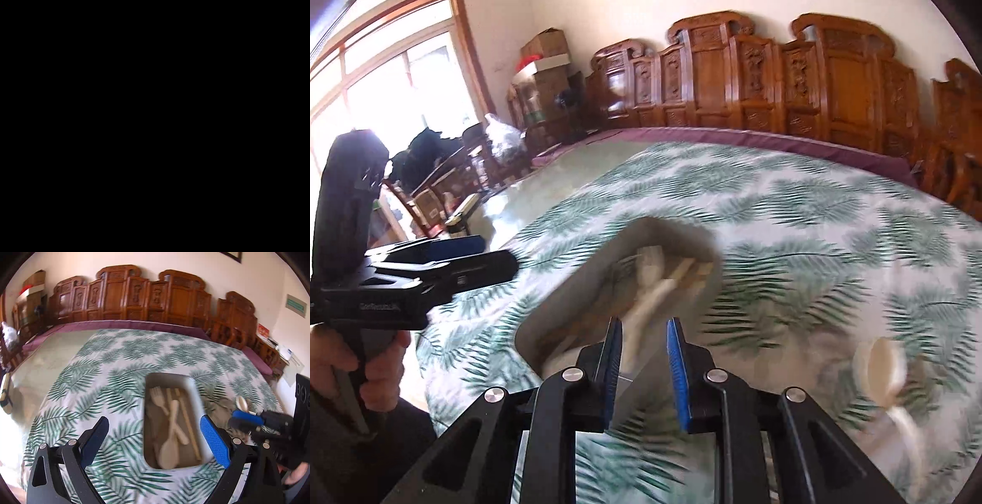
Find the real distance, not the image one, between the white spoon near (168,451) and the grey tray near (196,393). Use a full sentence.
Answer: The estimated distance from the grey tray near (196,393) to the white spoon near (168,451) is 14 cm.
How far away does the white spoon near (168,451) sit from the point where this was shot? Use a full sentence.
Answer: The range from the camera to the white spoon near (168,451) is 20 cm.
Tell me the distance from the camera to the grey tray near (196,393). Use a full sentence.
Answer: The distance between the camera and the grey tray near (196,393) comes out to 26 cm.
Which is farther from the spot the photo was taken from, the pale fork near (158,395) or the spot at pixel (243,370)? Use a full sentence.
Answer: Of the two, the pale fork near (158,395) and the spot at pixel (243,370), the farther is the spot at pixel (243,370).
